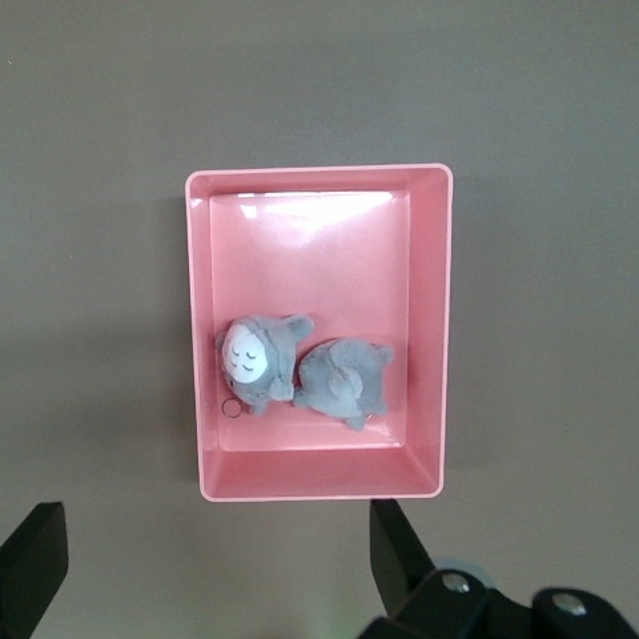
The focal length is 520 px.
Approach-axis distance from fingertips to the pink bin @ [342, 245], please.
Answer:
Around 418 mm to go.
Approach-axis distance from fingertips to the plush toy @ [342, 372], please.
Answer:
Around 347 mm to go.
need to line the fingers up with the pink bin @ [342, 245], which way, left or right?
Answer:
The answer is right.
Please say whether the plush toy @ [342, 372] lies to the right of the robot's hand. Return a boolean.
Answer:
True
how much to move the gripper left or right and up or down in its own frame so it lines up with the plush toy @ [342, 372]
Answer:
Move 104 mm right and 31 mm down.
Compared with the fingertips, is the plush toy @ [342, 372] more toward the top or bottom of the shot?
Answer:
The plush toy @ [342, 372] is closer to the top edge than the fingertips.
